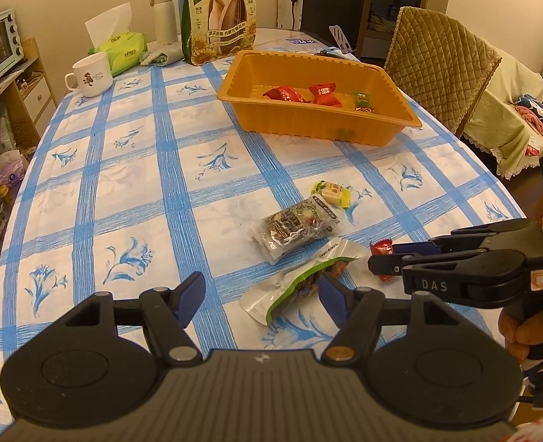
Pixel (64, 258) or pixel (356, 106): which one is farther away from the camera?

Pixel (356, 106) sits farther back.

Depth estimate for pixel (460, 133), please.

772 millimeters.

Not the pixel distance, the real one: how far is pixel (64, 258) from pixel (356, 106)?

I'd say 491 millimeters.

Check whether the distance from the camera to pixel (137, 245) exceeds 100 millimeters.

Yes.

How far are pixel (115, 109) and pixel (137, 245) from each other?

It comes to 321 millimeters.

